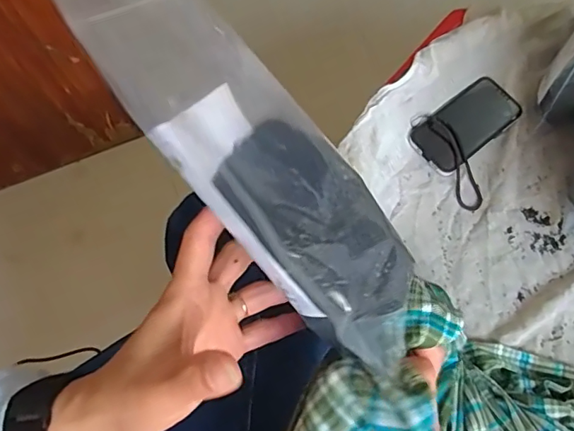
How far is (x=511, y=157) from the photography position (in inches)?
24.22

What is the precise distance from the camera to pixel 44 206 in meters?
1.29

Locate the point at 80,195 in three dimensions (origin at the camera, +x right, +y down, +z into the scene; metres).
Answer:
(-0.494, -0.047, 1.299)

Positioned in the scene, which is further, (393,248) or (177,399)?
(393,248)

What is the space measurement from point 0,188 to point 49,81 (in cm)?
33.6

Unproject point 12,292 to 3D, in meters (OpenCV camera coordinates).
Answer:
(-0.623, 0.179, 1.237)

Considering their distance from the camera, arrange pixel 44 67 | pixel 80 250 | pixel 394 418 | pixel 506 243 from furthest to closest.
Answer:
pixel 80 250, pixel 44 67, pixel 506 243, pixel 394 418

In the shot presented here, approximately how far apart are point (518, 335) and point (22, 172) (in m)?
1.17

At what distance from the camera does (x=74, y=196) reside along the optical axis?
4.262 feet

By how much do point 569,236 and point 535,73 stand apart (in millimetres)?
232

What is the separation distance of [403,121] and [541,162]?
0.19 m

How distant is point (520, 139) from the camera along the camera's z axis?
62.6cm

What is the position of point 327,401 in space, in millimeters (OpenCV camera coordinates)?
(22, 100, 266)

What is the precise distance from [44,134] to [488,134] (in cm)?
97.8

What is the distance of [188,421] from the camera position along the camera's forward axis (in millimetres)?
386

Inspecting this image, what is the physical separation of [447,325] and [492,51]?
493 millimetres

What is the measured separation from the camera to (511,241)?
0.57 meters

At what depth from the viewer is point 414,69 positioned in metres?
0.59

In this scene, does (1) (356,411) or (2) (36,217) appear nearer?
(1) (356,411)

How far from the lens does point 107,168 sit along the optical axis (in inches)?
51.34

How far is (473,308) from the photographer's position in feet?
1.80

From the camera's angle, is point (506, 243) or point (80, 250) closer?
point (506, 243)

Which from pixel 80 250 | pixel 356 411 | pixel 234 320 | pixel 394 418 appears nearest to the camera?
pixel 394 418
